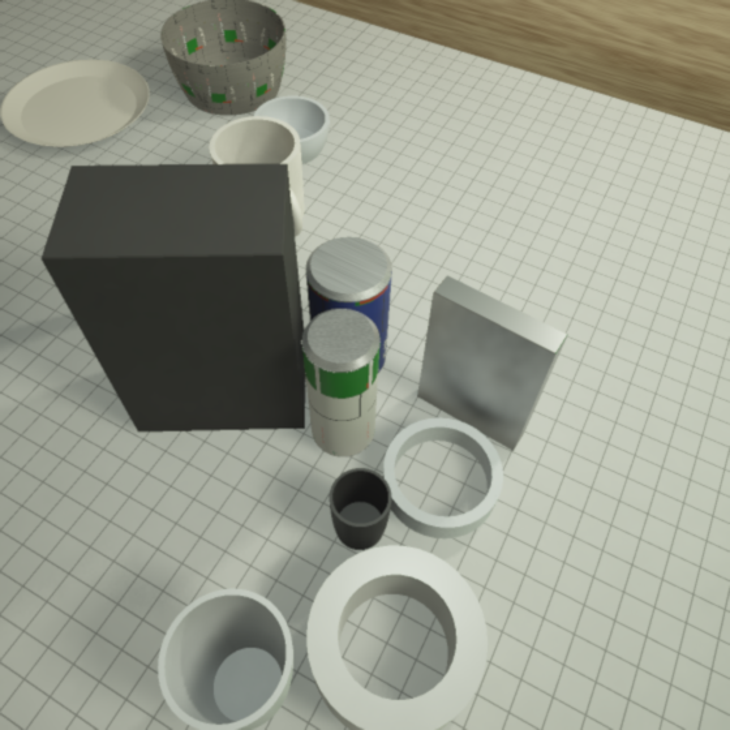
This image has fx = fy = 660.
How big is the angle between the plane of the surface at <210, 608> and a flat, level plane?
Roughly 86°
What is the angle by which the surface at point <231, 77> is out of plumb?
Roughly 5°
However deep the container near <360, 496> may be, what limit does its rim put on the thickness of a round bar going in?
Roughly 4.0cm
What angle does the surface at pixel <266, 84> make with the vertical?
Roughly 12°
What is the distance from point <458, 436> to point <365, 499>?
Roughly 9.3cm
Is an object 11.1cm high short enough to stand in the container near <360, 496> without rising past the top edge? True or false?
False
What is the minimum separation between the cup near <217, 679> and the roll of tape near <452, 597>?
Roughly 1.1cm
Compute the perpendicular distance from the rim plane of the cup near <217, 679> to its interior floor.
Roughly 9.4cm
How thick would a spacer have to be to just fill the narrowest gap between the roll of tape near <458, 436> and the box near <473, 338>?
Roughly 1.2cm
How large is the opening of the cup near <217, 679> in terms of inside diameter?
Roughly 6.7cm
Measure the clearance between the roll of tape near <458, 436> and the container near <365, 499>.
Roughly 0.6cm
